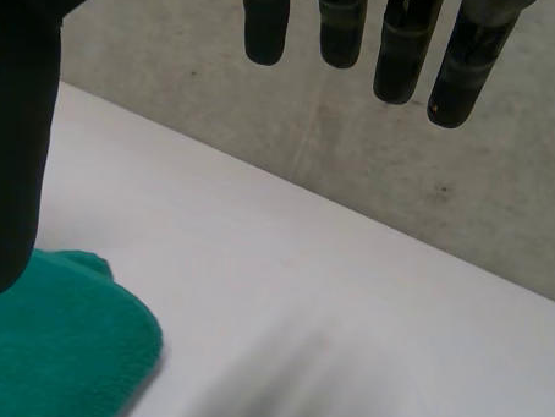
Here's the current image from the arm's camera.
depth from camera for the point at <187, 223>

21.8 inches

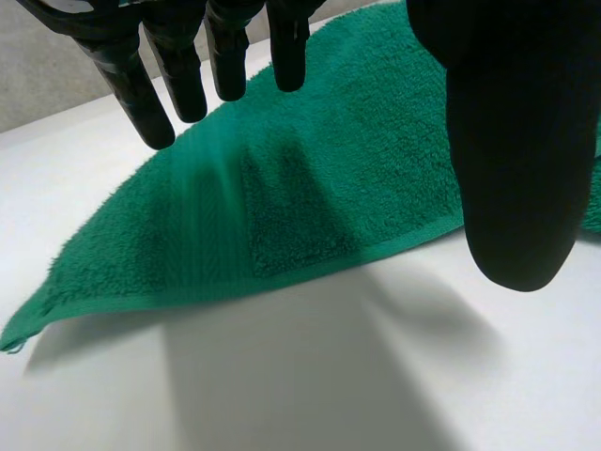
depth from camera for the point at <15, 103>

23.4 inches

